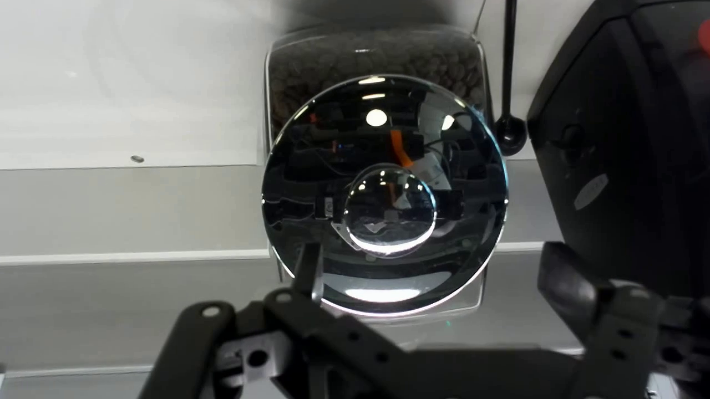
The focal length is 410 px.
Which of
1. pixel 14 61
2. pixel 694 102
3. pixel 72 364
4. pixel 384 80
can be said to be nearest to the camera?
pixel 384 80

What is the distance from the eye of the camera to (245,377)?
0.114 metres

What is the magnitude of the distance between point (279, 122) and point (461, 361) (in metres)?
0.175

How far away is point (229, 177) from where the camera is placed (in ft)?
1.407

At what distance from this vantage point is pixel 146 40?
11.81 inches

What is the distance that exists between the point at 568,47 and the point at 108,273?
444mm

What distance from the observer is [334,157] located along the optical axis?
0.199 meters

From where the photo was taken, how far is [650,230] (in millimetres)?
237

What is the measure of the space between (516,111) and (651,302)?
0.990 ft

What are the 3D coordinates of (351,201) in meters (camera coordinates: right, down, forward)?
(-0.003, 0.000, 0.200)

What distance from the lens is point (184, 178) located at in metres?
0.427

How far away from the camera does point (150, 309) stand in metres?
0.373

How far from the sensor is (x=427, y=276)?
0.702ft

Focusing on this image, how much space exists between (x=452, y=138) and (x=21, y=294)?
0.412 metres

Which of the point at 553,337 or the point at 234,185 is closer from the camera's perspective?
the point at 553,337

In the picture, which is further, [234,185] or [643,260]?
[234,185]

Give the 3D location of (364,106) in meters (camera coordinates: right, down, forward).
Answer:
(0.003, -0.046, 0.197)

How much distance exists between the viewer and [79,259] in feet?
1.272

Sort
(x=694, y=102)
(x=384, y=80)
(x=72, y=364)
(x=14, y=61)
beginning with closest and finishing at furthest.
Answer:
(x=384, y=80)
(x=694, y=102)
(x=14, y=61)
(x=72, y=364)

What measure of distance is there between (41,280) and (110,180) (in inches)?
4.40

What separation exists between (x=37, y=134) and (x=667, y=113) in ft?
1.645

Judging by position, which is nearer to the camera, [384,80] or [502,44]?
[384,80]

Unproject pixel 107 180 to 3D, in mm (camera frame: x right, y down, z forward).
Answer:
(-258, -22, 422)
